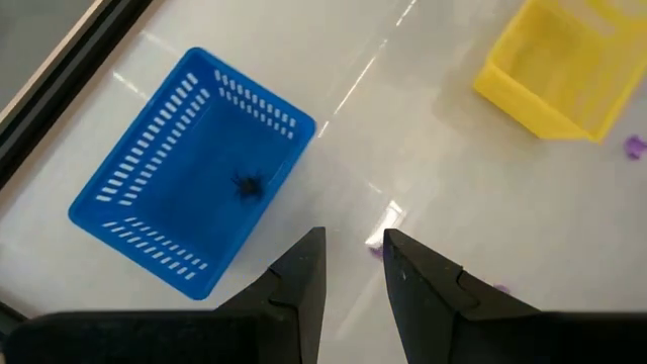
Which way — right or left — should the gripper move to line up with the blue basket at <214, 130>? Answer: Left
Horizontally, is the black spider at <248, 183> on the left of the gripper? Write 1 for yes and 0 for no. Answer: 1
